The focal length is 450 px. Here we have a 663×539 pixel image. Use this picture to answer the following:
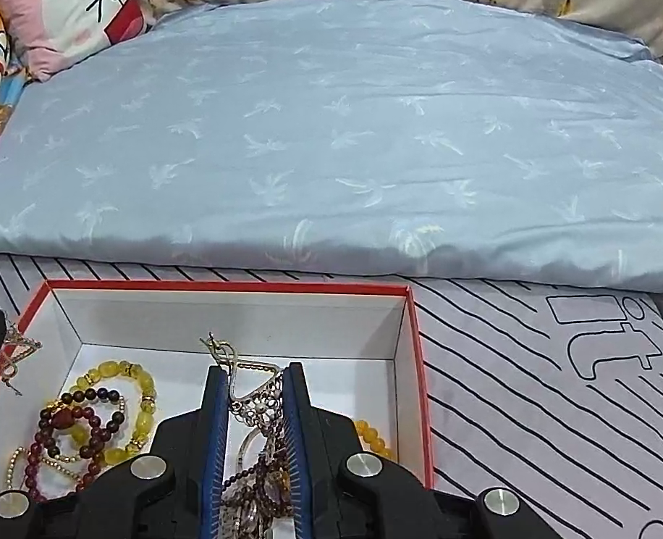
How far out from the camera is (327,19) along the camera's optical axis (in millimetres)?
796

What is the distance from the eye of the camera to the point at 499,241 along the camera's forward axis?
32.0 centimetres

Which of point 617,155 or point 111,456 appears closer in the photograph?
point 111,456

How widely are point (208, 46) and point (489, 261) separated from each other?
63.7 centimetres

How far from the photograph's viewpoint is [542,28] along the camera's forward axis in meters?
0.813

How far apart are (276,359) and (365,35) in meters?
0.654

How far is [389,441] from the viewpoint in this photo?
24.4 cm

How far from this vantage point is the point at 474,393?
263 millimetres

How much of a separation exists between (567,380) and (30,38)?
0.942 metres

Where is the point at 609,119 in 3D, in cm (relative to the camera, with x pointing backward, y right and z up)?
(-52.3, 40.2, 20.6)

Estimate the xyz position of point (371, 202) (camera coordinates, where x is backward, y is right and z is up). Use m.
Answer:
(-0.353, 0.032, 0.053)

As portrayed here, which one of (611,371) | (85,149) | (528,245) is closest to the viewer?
(611,371)

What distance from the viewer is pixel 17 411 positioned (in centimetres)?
21.0

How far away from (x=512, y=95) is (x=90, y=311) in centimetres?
55.9

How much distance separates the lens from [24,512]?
53mm

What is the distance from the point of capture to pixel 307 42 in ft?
2.271

